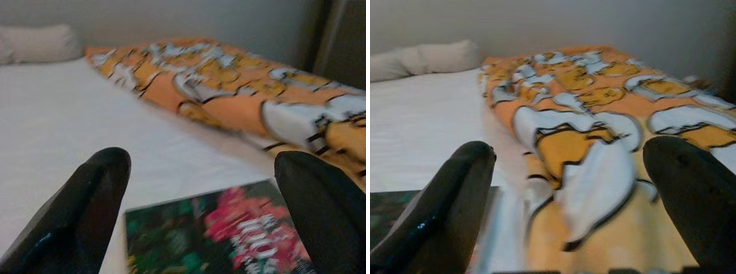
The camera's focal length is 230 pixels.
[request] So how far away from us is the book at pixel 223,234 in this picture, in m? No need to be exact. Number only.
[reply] 0.25
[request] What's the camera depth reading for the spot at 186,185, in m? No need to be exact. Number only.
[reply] 0.33
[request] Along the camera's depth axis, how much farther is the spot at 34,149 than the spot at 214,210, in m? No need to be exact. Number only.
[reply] 0.14
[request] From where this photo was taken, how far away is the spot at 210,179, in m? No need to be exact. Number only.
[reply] 0.34
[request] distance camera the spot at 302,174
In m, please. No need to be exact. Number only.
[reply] 0.08
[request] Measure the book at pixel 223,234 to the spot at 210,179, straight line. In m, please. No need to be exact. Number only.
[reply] 0.10
